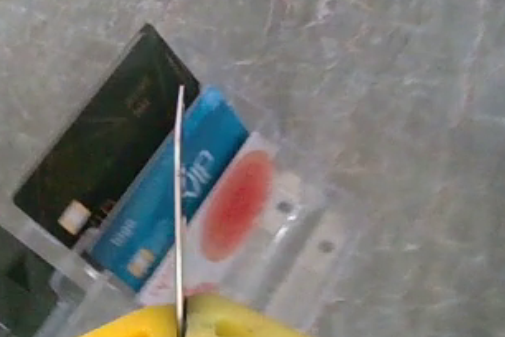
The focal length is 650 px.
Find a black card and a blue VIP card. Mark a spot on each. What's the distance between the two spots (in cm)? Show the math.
Black card: pixel (91, 164), depth ~ 25.4 cm
Blue VIP card: pixel (136, 238), depth ~ 25.9 cm
Gap across the image ~ 3.5 cm
Depth gap = 25.9 - 25.4 = 0.5 cm
Straight-line distance = sqrt(gap across the image**2 + depth gap**2) = sqrt(3.5**2 + 0.5**2) = 3.5 cm
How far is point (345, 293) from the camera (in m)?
0.315
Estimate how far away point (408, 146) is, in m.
0.348
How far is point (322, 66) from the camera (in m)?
0.377
